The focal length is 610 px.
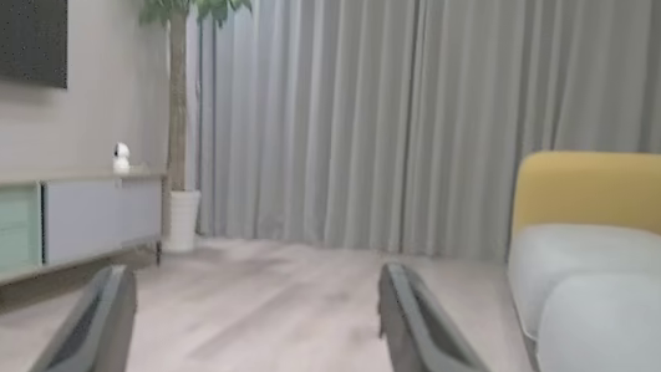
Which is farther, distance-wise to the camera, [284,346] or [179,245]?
[179,245]

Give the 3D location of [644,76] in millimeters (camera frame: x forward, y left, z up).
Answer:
(3645, -1728, 600)

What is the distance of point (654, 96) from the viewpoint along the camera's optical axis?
3.637m

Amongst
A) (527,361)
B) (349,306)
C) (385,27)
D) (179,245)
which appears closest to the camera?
(527,361)

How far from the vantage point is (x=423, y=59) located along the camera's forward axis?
388.5 centimetres

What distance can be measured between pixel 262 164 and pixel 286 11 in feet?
3.300

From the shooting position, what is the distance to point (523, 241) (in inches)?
99.58

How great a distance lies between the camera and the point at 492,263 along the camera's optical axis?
12.141ft

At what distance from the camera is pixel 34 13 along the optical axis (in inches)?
96.15

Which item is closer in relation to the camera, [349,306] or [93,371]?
[93,371]

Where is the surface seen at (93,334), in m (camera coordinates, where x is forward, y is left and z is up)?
(0.084, 0.034, -0.022)

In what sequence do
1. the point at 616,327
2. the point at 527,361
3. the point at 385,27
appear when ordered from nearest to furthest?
the point at 616,327
the point at 527,361
the point at 385,27

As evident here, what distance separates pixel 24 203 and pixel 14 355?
0.629 m

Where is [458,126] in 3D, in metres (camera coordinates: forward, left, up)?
(3.864, -0.767, 0.355)

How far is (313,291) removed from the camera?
2731mm

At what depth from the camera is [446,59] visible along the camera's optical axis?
3863 mm

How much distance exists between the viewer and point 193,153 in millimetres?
4245

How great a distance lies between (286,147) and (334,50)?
0.687m

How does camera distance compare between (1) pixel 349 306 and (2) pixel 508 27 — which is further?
(2) pixel 508 27

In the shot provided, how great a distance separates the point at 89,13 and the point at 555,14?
8.483 ft

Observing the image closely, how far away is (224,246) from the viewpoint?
12.384ft

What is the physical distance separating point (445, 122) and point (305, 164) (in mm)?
913

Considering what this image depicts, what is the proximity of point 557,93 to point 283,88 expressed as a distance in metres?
1.652
